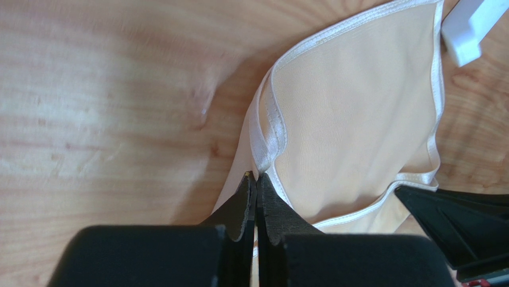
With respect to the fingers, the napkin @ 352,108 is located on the right.
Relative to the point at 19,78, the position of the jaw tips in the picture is lower.
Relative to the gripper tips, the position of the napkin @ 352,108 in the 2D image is higher.
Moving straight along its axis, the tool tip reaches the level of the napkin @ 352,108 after 7.0 cm.
